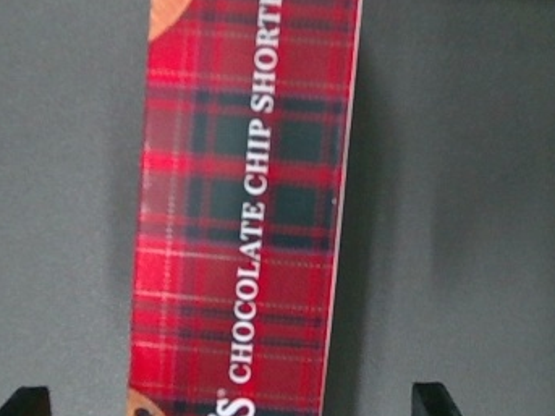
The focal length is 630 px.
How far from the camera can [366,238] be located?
203 millimetres

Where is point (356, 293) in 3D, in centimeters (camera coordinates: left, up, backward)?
(-2.6, -2.8, -20.6)

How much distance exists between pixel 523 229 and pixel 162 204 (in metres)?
0.128

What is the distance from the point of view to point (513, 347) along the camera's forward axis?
0.204 m

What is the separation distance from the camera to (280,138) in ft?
0.393

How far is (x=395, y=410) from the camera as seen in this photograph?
209mm

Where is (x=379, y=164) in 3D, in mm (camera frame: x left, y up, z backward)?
(-33, 14, -200)

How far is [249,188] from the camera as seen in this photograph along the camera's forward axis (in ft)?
0.396

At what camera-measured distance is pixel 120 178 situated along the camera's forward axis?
20.6cm

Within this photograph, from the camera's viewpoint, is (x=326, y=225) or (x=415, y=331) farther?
(x=415, y=331)

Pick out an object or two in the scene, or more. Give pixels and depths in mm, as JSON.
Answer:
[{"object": "tartan box", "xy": [245, 180], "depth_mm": 121}]

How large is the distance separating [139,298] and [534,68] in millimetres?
142

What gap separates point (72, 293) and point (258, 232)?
0.113 meters

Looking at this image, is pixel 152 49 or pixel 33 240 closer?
pixel 152 49

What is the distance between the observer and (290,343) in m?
0.124

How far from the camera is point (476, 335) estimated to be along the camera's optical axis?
0.205 meters

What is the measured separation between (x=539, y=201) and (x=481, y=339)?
0.048 metres
